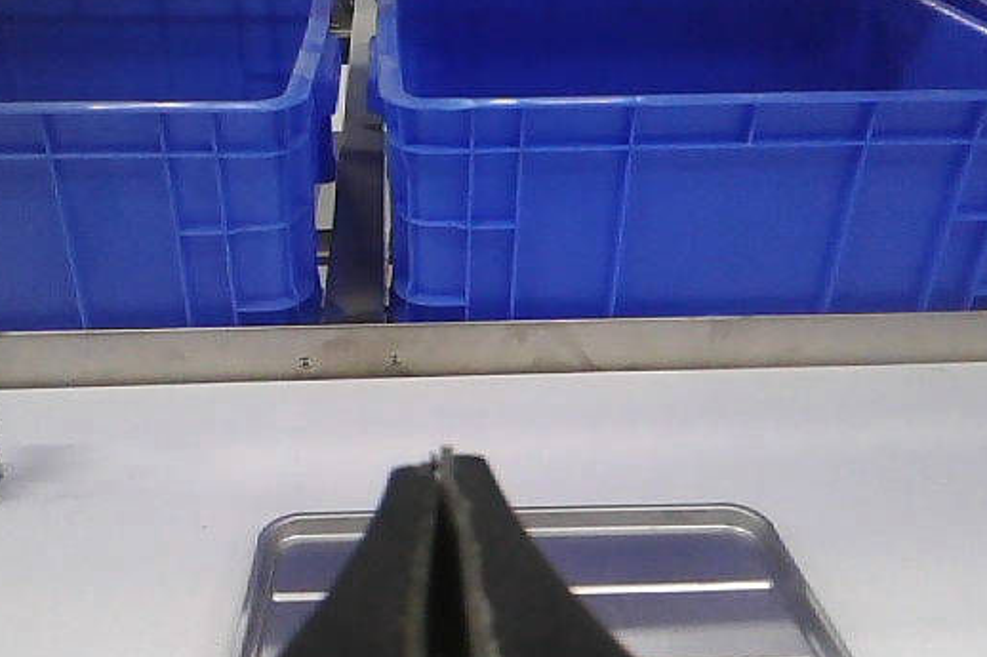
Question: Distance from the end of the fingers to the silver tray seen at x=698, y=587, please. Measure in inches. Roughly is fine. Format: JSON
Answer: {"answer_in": 13}

